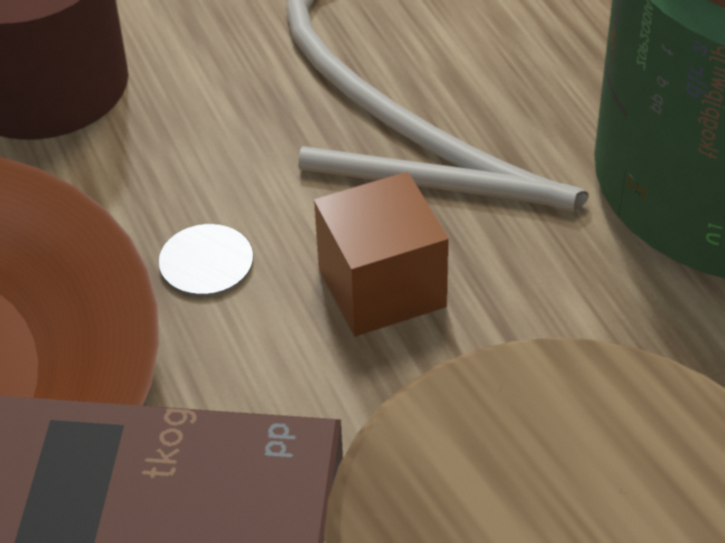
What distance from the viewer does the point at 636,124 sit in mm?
387

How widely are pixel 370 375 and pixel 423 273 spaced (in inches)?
1.11

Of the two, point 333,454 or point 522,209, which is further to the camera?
point 522,209

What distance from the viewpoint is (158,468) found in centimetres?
25.6

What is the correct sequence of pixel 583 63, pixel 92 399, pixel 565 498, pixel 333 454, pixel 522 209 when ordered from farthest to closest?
pixel 583 63
pixel 522 209
pixel 92 399
pixel 333 454
pixel 565 498

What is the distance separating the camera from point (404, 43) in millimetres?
472

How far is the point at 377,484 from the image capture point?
0.19 metres

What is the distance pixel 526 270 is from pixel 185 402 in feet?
0.31

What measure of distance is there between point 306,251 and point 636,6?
108mm

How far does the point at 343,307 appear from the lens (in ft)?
1.31

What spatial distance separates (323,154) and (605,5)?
11.0 centimetres

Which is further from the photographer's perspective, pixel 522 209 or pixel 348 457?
pixel 522 209

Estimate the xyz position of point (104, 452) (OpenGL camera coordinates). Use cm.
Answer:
(-4.2, -3.0, -25.9)

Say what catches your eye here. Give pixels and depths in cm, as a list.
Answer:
- coin (206, 261): 41.2 cm

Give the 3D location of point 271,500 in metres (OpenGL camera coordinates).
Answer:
(-0.014, -0.036, -0.252)

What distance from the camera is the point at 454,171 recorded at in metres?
0.43

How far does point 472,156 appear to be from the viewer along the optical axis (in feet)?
1.41

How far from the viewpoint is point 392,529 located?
18.8cm
